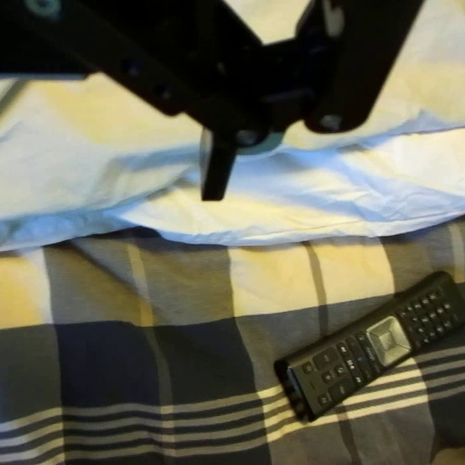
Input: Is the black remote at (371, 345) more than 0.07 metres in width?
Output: nope
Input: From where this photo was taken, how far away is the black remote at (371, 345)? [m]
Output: 0.389
